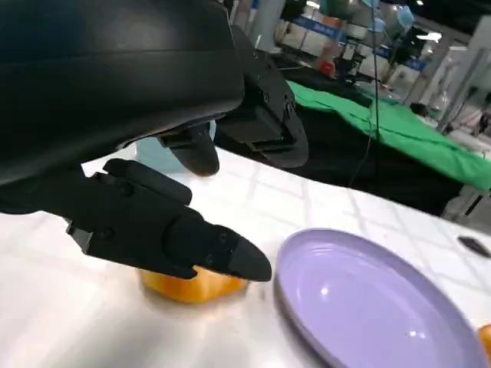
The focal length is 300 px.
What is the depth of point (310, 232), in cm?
35.0
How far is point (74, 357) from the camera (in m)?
0.185
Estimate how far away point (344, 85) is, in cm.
116.5
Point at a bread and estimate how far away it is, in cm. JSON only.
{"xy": [192, 286], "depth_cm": 23.7}
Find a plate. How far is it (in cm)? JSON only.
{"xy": [368, 306], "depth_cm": 30.8}
